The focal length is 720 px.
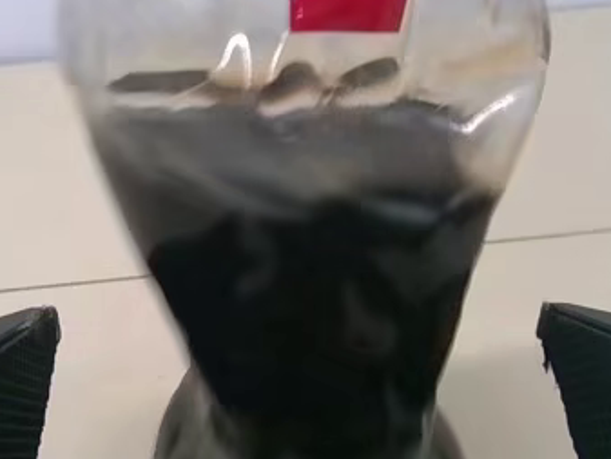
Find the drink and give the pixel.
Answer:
[300, 280]

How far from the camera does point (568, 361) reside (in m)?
0.098

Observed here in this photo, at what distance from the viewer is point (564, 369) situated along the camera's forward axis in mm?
99

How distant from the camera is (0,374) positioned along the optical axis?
77mm

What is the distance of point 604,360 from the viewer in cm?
8.9
